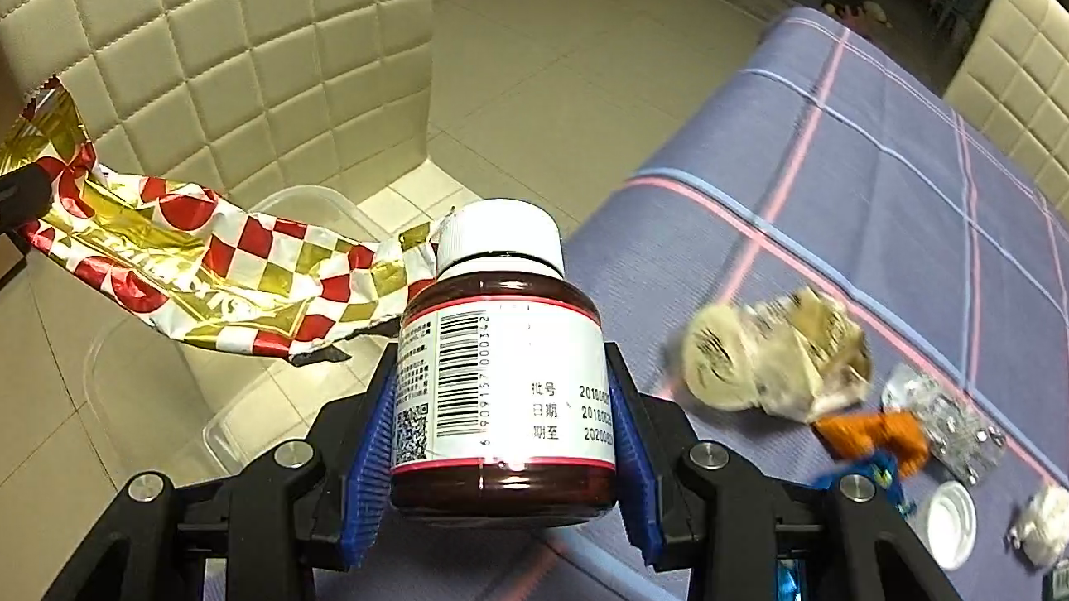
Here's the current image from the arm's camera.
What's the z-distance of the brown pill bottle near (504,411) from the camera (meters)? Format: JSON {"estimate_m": 0.081}
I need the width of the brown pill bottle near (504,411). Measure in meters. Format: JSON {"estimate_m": 0.040}
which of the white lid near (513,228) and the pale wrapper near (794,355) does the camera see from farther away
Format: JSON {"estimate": "pale wrapper"}
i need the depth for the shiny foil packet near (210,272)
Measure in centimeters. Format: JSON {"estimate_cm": 15.8}
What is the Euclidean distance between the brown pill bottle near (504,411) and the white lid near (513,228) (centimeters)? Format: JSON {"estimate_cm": 4.3}
